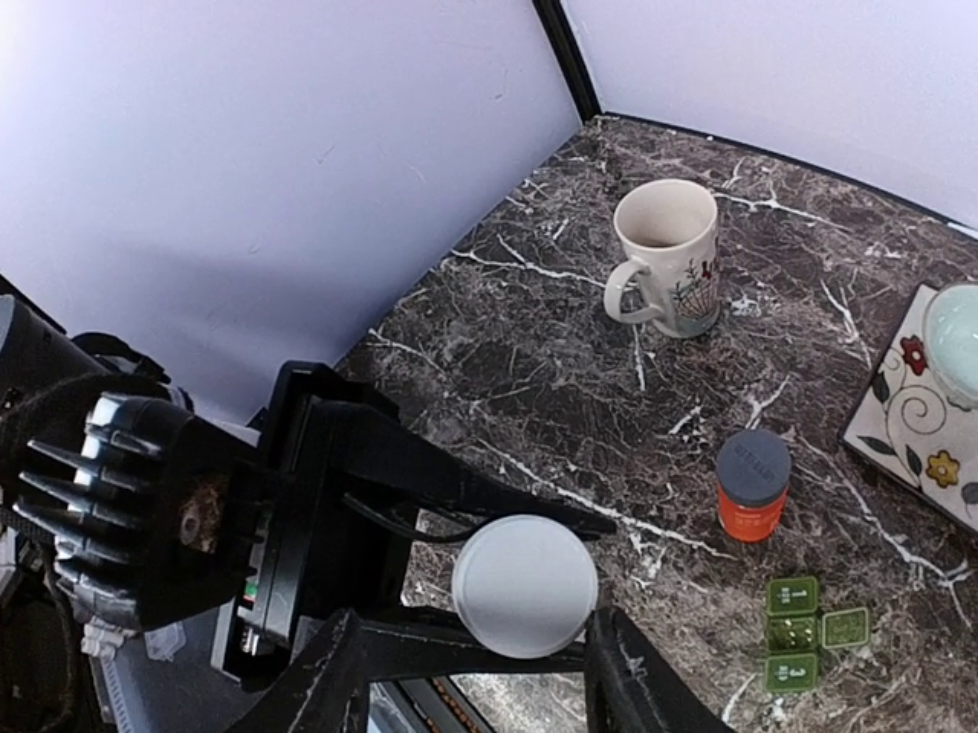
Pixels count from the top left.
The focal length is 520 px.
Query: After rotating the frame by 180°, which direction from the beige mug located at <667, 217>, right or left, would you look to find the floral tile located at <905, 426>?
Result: left
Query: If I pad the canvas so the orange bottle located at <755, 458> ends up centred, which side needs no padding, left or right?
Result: left
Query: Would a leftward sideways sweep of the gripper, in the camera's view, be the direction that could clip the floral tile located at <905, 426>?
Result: no
